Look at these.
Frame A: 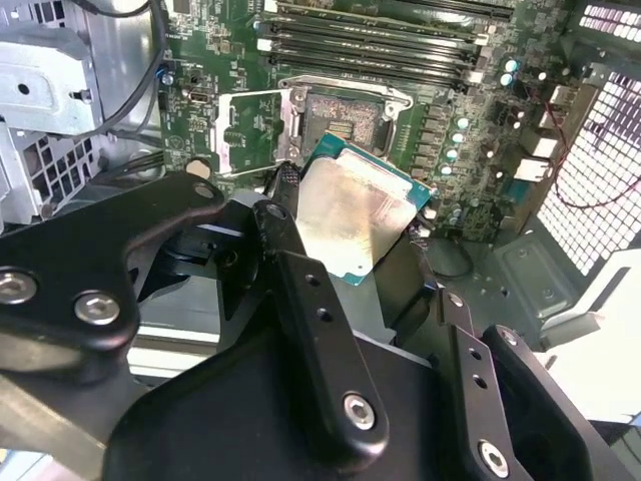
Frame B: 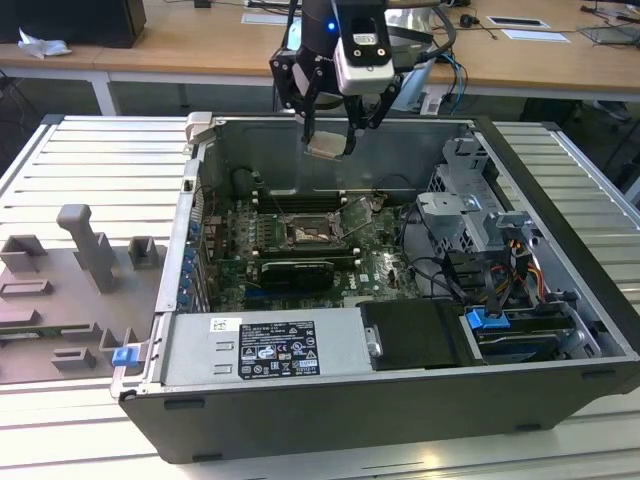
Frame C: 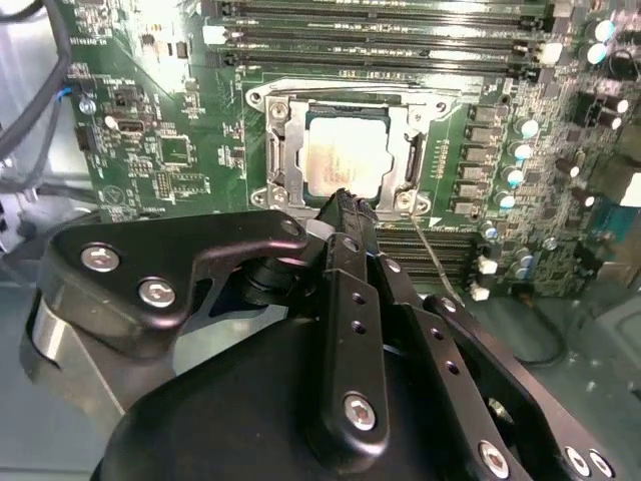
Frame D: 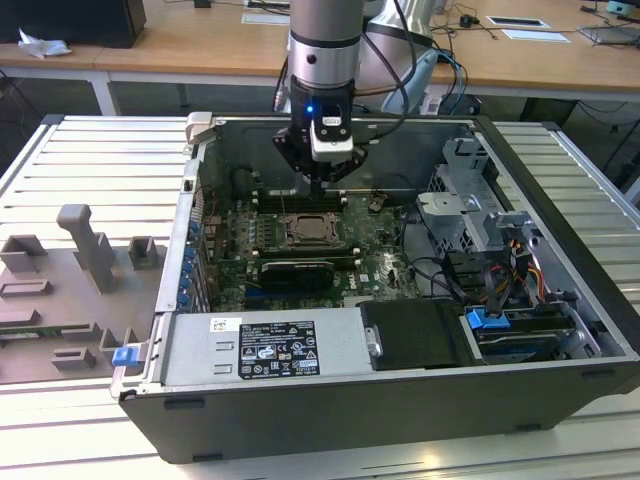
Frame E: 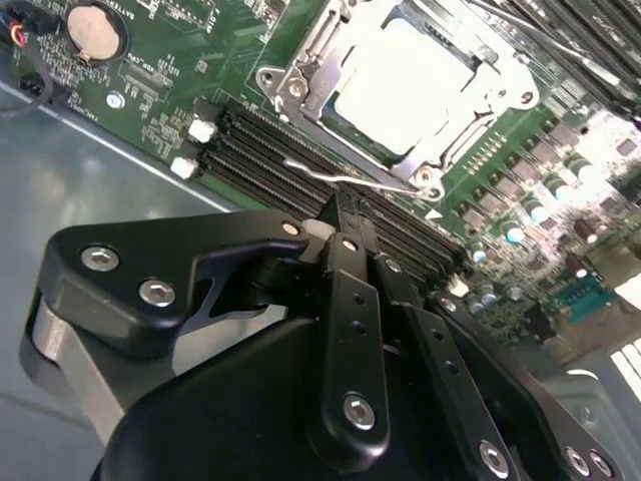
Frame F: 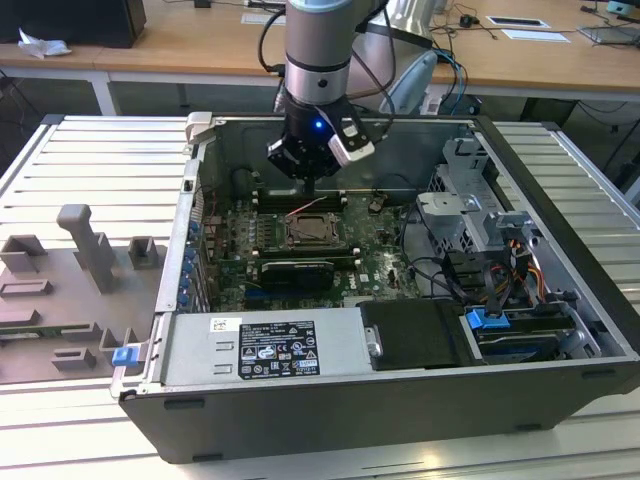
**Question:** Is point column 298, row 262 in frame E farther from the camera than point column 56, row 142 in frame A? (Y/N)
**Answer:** N

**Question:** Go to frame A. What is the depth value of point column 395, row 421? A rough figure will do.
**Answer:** 7 centimeters

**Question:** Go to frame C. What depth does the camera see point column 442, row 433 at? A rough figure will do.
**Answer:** 7 centimeters

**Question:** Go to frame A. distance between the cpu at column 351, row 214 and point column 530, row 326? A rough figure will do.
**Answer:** 19 centimeters

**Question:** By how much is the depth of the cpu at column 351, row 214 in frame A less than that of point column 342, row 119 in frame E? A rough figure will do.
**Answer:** 3 centimeters

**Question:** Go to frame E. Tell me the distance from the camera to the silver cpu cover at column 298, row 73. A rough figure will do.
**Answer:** 16 centimeters

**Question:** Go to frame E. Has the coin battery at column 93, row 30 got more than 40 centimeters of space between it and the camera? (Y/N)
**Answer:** N

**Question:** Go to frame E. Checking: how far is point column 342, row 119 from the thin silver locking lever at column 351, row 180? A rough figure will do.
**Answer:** 3 centimeters

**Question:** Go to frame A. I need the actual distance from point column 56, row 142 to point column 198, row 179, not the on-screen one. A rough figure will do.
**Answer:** 25 centimeters

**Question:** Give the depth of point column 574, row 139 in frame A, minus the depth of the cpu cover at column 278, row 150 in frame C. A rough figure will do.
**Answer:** 7 centimeters

